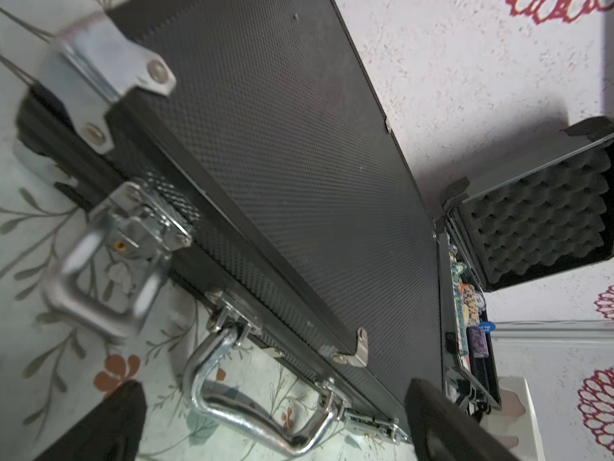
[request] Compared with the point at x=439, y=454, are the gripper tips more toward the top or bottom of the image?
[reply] The gripper tips are closer to the top edge than the point at x=439, y=454.
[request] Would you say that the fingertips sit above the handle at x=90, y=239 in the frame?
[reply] No.
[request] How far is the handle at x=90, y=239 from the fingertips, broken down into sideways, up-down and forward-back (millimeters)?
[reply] Go 53 mm to the left, 52 mm up and 6 mm forward.
